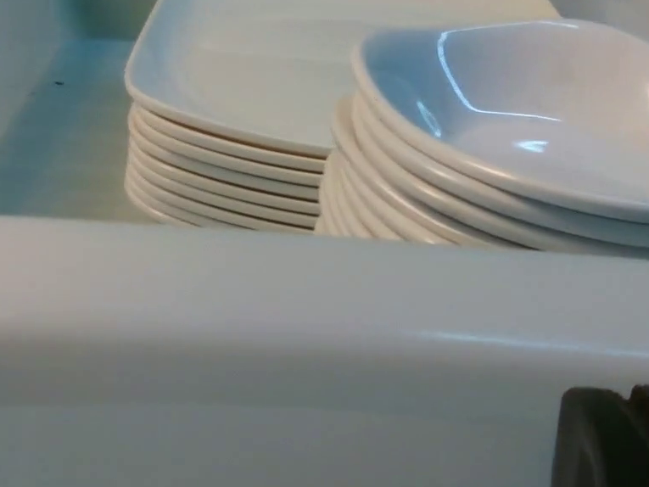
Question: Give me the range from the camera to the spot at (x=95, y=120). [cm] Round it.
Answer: 48 cm.

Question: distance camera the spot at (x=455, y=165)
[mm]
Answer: 184 mm or so.

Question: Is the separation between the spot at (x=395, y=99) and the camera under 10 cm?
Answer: nope

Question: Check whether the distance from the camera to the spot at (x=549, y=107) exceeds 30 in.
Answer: nope

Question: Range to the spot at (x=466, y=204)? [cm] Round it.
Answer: That's 19 cm.

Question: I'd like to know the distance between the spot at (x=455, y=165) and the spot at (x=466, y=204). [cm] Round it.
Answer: It's about 1 cm.

